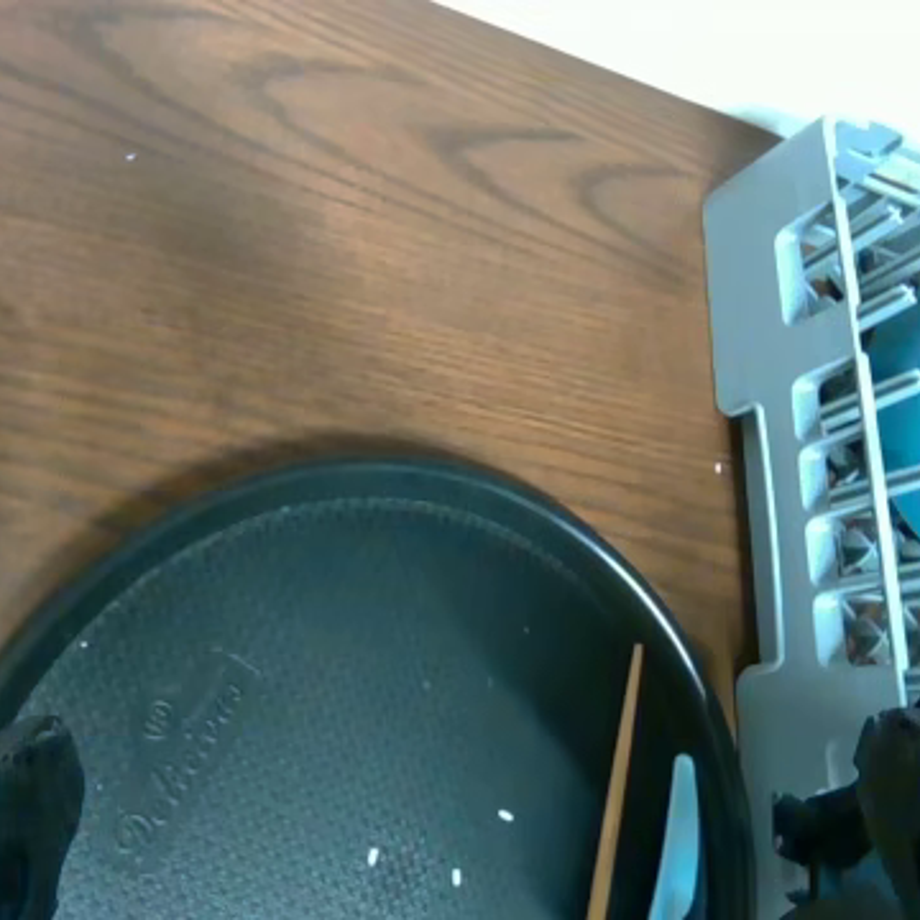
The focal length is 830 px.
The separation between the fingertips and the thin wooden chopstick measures 0.348 metres.
